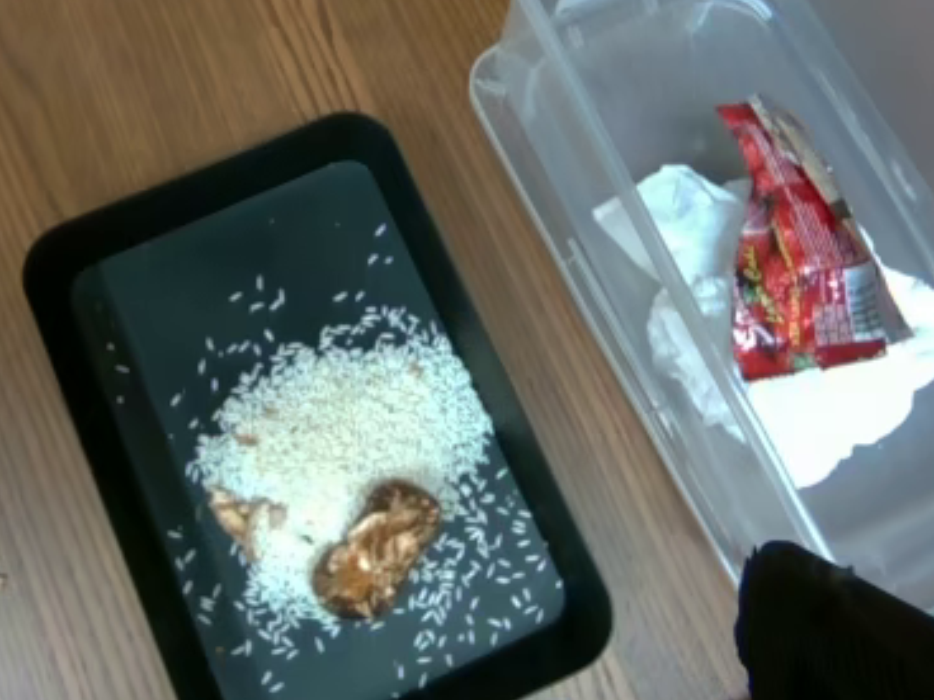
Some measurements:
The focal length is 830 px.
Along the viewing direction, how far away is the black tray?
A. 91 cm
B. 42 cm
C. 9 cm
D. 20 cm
B.
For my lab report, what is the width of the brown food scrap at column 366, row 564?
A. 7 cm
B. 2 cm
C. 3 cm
C.
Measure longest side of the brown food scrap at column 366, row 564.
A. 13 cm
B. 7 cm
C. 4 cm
B.
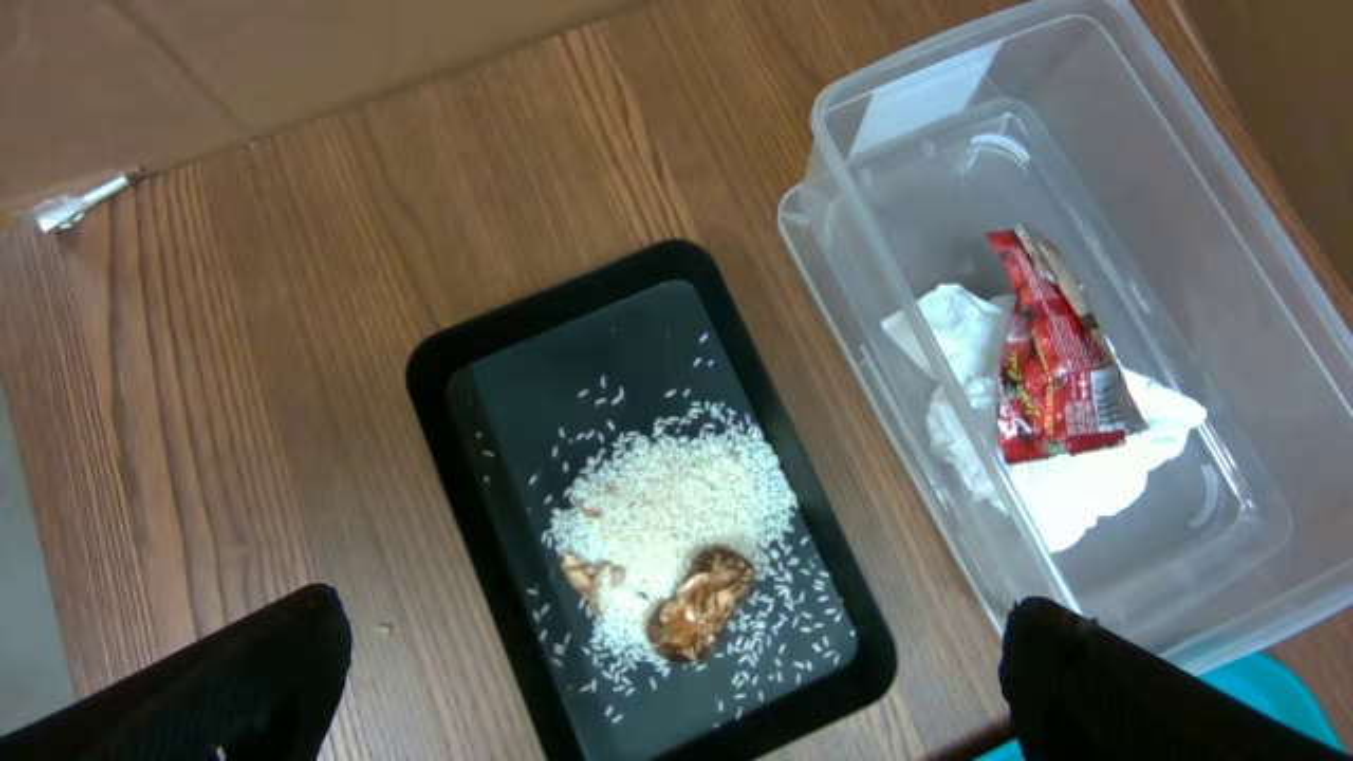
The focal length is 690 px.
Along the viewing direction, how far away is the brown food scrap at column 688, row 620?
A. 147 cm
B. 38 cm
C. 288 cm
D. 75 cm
B.
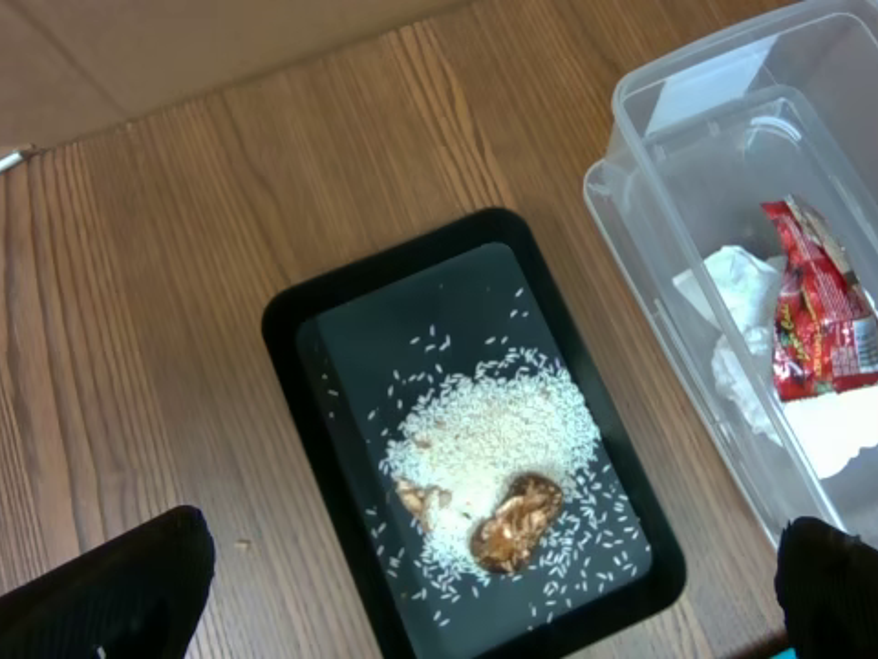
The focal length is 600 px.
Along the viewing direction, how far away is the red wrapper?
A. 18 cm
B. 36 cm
B.
